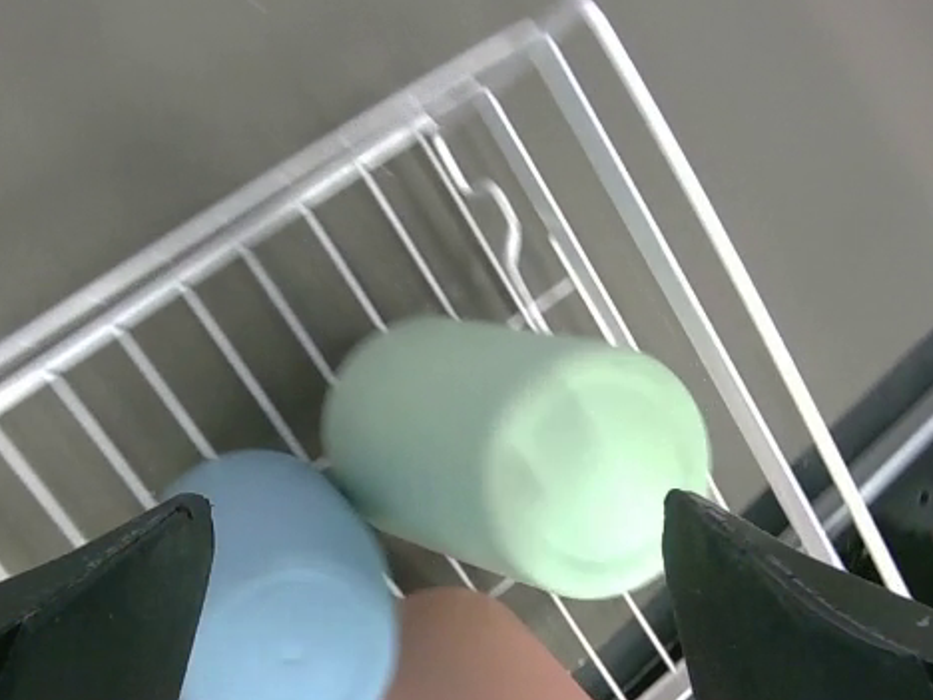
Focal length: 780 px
If the blue cup at (x=292, y=665) were pushed straight toward the sage green cup at (x=519, y=451), which way would it move from the camera's view, right or left? Answer: Right
In a mirrored copy of this image, which would be further left, the sage green cup at (x=519, y=451) or the blue cup at (x=292, y=665)? Answer: The sage green cup
Rotating the picture 90 degrees counterclockwise, which would sit farther right, the sage green cup at (x=519, y=451) or the blue cup at (x=292, y=665)? Answer: The blue cup
